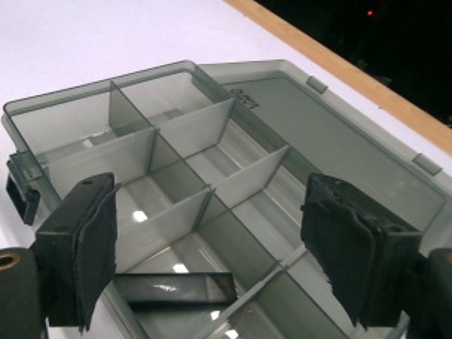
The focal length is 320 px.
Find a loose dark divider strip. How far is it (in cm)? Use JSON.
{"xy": [173, 287], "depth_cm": 15.7}
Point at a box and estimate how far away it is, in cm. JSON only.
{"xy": [165, 155], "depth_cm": 17.8}
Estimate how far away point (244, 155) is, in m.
0.236
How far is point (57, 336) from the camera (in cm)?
13.3
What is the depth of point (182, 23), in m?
0.363
